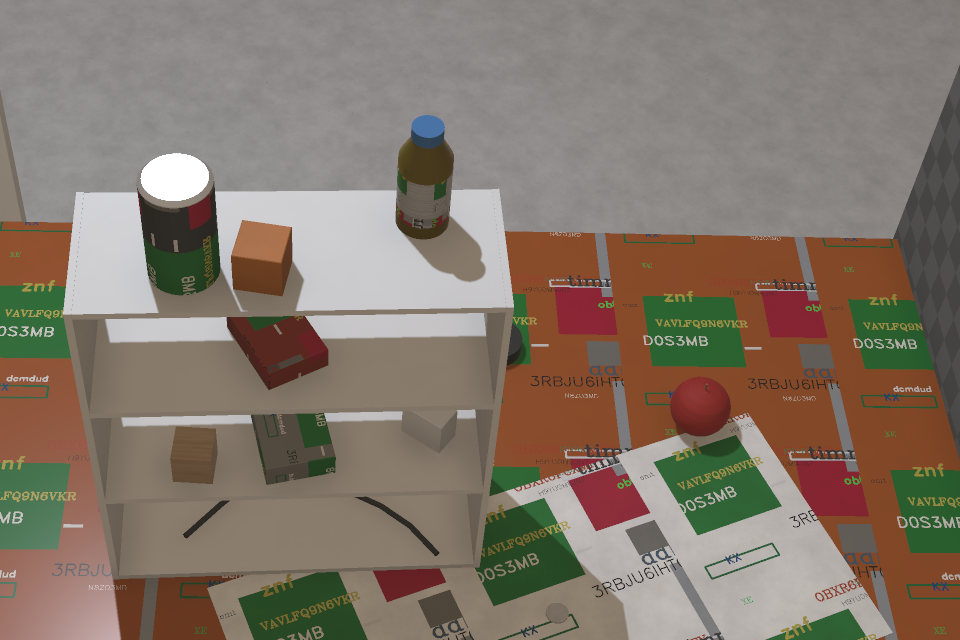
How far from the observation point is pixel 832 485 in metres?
1.948

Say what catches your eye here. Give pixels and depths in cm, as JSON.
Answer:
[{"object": "can", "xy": [179, 224], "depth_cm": 140.5}, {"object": "box", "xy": [279, 347], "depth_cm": 160.4}]

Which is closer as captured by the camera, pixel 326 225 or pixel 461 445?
pixel 326 225

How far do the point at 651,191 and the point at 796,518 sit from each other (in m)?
1.486

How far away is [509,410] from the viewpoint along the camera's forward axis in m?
1.987

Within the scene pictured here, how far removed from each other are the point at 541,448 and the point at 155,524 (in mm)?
460

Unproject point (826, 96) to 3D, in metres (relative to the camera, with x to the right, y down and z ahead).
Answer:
(0.752, -0.485, 3.544)

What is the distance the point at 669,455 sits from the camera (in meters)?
1.959

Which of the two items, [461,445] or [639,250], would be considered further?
[639,250]

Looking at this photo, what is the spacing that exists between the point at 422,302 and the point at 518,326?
58.9 cm

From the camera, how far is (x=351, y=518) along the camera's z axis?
1.860m

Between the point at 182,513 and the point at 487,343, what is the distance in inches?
17.31

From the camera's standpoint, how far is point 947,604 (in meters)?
1.852

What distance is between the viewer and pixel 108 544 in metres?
1.741

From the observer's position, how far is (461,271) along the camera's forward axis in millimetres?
1524

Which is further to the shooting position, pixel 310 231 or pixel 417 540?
pixel 417 540

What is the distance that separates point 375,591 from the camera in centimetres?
180.9

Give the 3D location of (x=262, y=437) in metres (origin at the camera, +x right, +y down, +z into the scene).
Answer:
(-0.228, 0.123, 1.709)
